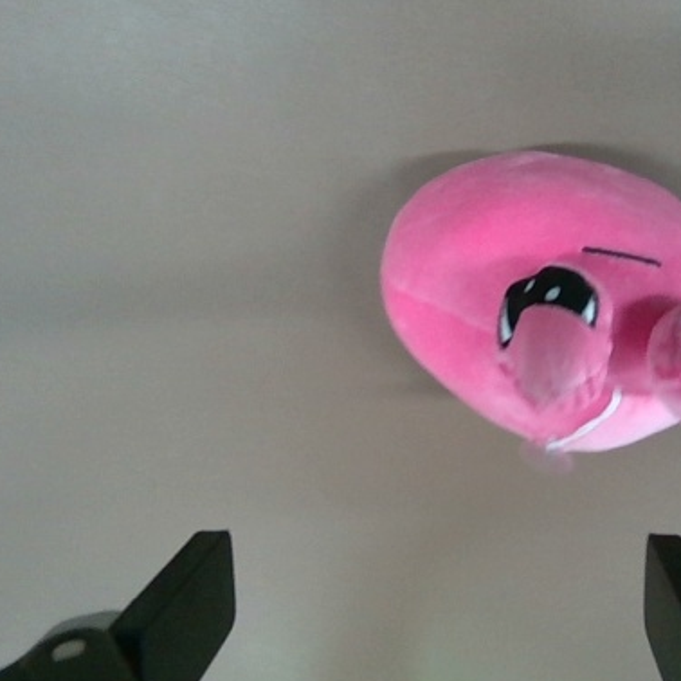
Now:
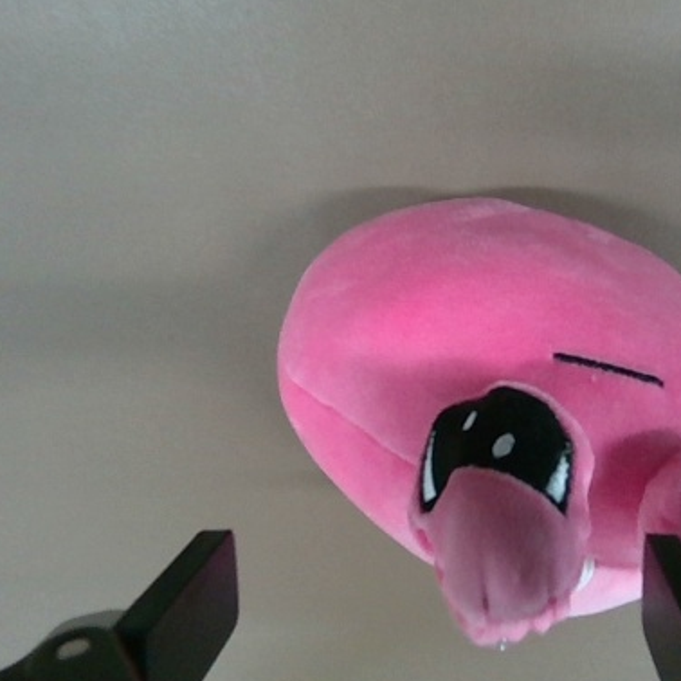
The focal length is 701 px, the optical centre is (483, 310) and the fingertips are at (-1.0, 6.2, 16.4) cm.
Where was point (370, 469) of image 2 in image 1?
[459, 343]
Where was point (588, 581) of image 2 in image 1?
[616, 406]
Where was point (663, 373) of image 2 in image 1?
[661, 258]
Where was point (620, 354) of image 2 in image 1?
[629, 245]
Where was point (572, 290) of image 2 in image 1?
[592, 205]
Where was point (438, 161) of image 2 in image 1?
[487, 128]
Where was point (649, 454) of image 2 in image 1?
[652, 311]
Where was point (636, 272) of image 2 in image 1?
[639, 193]
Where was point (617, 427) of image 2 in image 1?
[629, 294]
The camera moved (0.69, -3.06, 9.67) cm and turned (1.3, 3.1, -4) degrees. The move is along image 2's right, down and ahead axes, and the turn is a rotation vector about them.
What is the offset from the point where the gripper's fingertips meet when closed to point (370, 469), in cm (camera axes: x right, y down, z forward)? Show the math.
In image 1: (459, 343)
Lens distortion: small
With the camera's turn undone = (459, 343) rotated by (-1.3, -3.1, 4) degrees = (418, 356)
Shift in y = 356 - 469 = -113 px
Pixels from centre = 356 - 310 = 46 px
Depth = (focal length × move down - pixels from centre × move ahead) / shift = (701 × (-3.06) - 46 × 9.67) / (-113) = (-2145.06 - 444.82) / (-113) = -2589.88 / (-113) = 22.9 cm
Right of the camera = (x - centre x) × depth / focal length = (370 - 483) × 22.9 / 701 = -3.7 cm
Down from the camera = (y - centre y) × depth / focal length = (469 - 310) × 22.9 / 701 = 5.2 cm
From the fingertips = (right, down, depth) - fingertips = (-3.7, 5.2, 22.9) - (-1.0, 6.2, 16.4) = (-2.7, -1.0, 6.5) cm
Between the fingers? no
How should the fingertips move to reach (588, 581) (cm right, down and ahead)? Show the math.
In image 1: (616, 406)
Lens distortion: small
With the camera's turn undone = (616, 406) rotated by (-1.3, -3.1, 4) degrees = (570, 429)
Shift in y = 429 - 581 = -152 px
Pixels from centre = 429 - 310 = 119 px
Depth = (focal length × move down - pixels from centre × move ahead) / shift = (701 × (-3.06) - 119 × 9.67) / (-152) = (-2145.06 - 1150.73) / (-152) = -3295.79 / (-152) = 21.7 cm
Right of the camera = (x - centre x) × depth / focal length = (588 - 483) × 21.7 / 701 = 3.3 cm
Down from the camera = (y - centre y) × depth / focal length = (581 - 310) × 21.7 / 701 = 8.4 cm
From the fingertips = (right, down, depth) - fingertips = (3.3, 8.4, 21.7) - (-1.0, 6.2, 16.4) = (4.3, 2.2, 5.3) cm
Between the fingers? no
